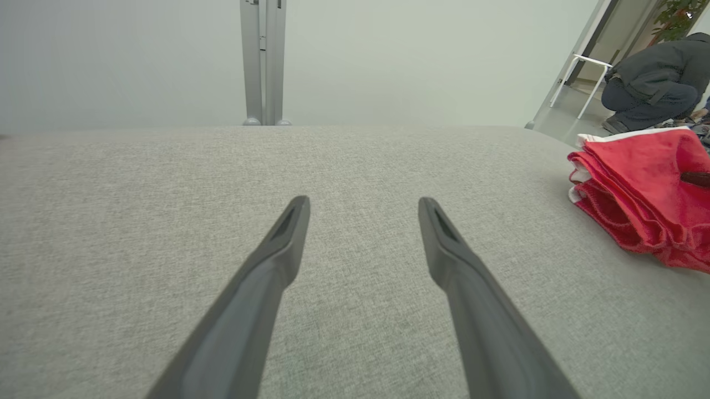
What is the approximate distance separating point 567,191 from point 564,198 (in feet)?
0.08

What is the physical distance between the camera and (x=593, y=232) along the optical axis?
10.14 inches

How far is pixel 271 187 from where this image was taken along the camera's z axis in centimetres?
22.2

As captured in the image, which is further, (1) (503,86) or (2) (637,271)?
(1) (503,86)

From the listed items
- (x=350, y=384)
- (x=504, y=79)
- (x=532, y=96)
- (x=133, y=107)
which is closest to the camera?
(x=350, y=384)

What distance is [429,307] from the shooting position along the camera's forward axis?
159mm

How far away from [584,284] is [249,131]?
35.0 cm

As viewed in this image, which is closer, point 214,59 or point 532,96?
point 214,59

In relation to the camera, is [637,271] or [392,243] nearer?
[392,243]

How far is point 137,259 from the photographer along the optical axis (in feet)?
0.49

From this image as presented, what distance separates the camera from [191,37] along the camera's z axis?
0.48 m

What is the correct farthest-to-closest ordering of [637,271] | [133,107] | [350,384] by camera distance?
1. [133,107]
2. [637,271]
3. [350,384]

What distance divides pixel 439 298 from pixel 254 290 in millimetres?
131

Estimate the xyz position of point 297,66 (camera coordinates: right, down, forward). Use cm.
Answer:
(-12.1, -26.7, 57.9)

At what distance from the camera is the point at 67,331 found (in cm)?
11.5

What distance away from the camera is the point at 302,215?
95 millimetres

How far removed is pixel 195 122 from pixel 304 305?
1.868 ft

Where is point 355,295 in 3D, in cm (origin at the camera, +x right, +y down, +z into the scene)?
(0.1, 6.1, 15.7)

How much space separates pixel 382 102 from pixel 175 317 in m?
0.67

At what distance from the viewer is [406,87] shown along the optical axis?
714 mm

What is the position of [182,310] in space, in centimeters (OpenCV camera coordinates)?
(-8.5, 6.0, 13.3)

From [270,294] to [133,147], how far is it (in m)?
0.26

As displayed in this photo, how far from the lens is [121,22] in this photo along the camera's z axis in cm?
43.3
